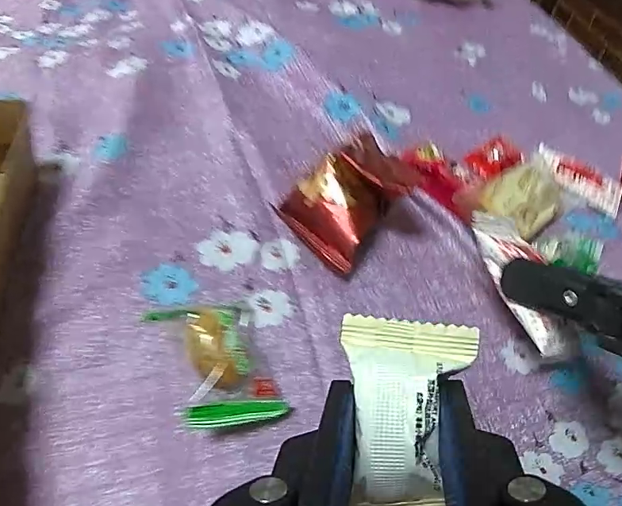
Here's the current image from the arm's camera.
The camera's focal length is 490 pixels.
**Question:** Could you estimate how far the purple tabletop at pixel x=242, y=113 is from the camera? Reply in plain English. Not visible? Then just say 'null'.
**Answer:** Somewhere near 27.8 centimeters.

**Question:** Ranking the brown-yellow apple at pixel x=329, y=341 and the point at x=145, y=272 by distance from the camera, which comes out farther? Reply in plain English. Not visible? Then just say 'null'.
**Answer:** null

